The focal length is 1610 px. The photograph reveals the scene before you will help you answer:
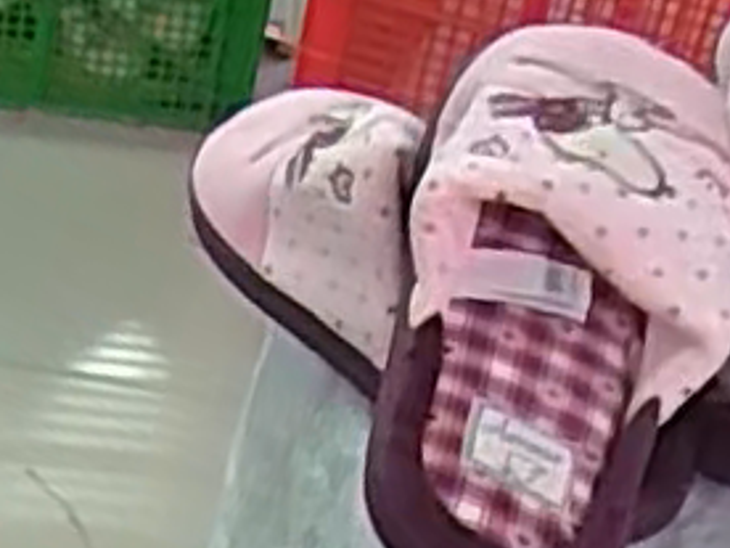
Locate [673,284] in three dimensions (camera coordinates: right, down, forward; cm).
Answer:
(9.1, 0.3, 51.1)

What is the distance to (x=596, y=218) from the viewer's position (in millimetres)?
510

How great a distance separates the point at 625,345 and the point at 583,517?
68mm

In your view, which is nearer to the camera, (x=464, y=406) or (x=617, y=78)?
(x=464, y=406)

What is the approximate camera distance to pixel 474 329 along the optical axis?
508 millimetres

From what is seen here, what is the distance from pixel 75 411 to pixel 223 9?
48.4cm

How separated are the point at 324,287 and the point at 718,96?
0.505 ft

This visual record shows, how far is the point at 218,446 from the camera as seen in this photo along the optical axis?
4.322ft

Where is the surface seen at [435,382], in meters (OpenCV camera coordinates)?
(0.019, 0.032, 0.484)

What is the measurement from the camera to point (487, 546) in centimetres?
45.9

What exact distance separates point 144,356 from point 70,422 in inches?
5.34

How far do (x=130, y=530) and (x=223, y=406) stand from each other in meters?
0.192

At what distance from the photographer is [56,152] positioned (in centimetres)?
161.3

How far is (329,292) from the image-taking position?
573 millimetres

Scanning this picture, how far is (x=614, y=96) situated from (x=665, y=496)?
132 mm

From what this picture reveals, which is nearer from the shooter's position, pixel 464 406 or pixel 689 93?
pixel 464 406

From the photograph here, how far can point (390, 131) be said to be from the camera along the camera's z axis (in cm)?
56.9

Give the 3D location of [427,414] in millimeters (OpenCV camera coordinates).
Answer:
(17, 40, 480)

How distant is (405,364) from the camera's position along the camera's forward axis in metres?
0.489

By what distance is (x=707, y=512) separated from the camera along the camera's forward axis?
56.0cm
